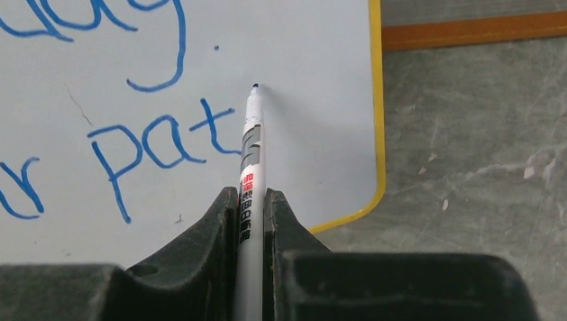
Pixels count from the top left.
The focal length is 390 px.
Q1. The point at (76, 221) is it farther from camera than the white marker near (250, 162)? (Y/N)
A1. Y

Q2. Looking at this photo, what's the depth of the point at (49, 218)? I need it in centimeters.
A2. The point at (49, 218) appears at a camera distance of 21.9 centimeters.

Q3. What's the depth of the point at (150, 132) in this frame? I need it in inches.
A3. The point at (150, 132) is at a depth of 8.0 inches.

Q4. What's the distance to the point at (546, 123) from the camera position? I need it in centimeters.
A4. Looking through the camera, the point at (546, 123) is about 33.3 centimeters away.

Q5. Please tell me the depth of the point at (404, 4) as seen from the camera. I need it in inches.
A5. The camera is separated from the point at (404, 4) by 14.2 inches.

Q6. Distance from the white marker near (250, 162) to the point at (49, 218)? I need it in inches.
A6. The distance of the point at (49, 218) from the white marker near (250, 162) is about 5.5 inches.

